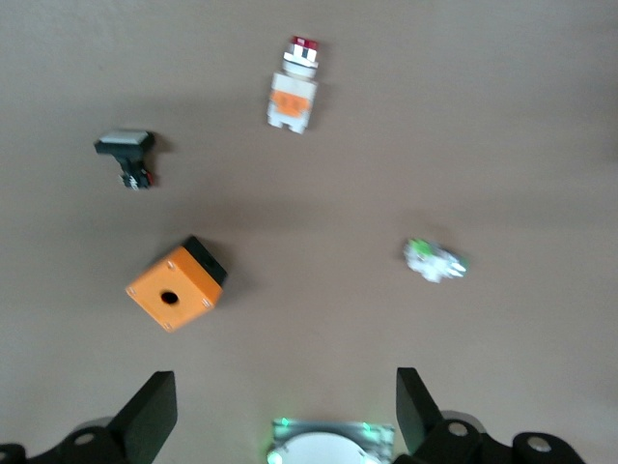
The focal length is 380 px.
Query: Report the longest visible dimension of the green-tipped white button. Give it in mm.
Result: 71 millimetres
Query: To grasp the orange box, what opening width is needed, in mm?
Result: 99 millimetres
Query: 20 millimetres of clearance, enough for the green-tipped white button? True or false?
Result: False
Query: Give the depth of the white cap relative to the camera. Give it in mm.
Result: 348 millimetres
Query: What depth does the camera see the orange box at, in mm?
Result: 418 millimetres
